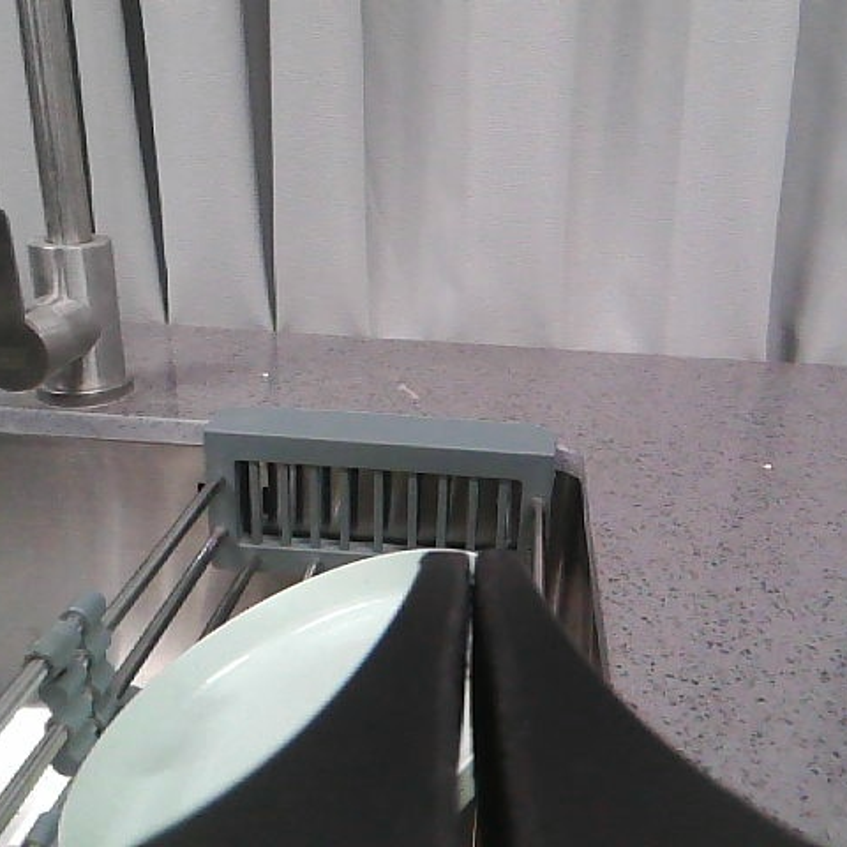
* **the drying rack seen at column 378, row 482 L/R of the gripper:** left
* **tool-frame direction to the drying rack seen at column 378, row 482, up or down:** down
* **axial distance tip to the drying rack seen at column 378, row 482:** 29.9 centimetres
